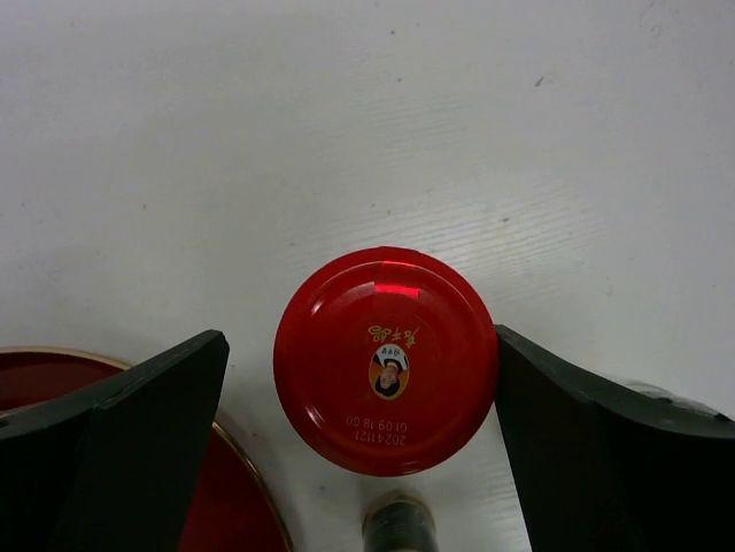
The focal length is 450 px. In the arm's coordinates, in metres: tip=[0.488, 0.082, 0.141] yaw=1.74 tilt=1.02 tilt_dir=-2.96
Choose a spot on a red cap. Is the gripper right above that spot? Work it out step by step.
Red cap: at (386, 351)
Spot straight below the gripper: (354, 338)
Offset right in the picture ≈ 0.009 m
Offset up in the picture ≈ -0.005 m
Picture right, in the arm's axes = (cos(yaw), sin(yaw)) = (cos(1.74), sin(1.74)) = (-0.168, 0.986)
Picture up, in the arm's axes = (-sin(yaw), cos(yaw)) = (-0.986, -0.168)
Move = offset right × picture right + offset up × picture up = 0.009 × (-0.168, 0.986) + (-0.005) × (-0.986, -0.168) = (0.003, 0.010) m
Goal = tip + move = (0.488, 0.082) + (0.003, 0.010) = (0.491, 0.092) m
Distance to move = √(0.003² + 0.010²) = 0.010 m
Lined up (within 0.02 m)? 0.010 < 0.02, so yes
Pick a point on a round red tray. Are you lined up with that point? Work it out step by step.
Round red tray: at (233, 514)
Spot straight below the gripper: (354, 338)
Offset right in the picture ≈ -0.077 m
Offset up in the picture ≈ -0.094 m
Picture right, in the arm's axes = (cos(yaw), sin(yaw)) = (cos(1.74), sin(1.74)) = (-0.168, 0.986)
Picture up, in the arm's axes = (-sin(yaw), cos(yaw)) = (-0.986, -0.168)
Move = offset right × picture right + offset up × picture up = -0.077 × (-0.168, 0.986) + (-0.094) × (-0.986, -0.168) = (0.106, -0.060) m
Goal = tip + move = (0.488, 0.082) + (0.106, -0.060) = (0.594, 0.022) m
Distance to move = √(0.106² + (-0.060)²) = 0.122 m
Lined up (within 0.02 m)? 0.122 ≥ 0.02, so no
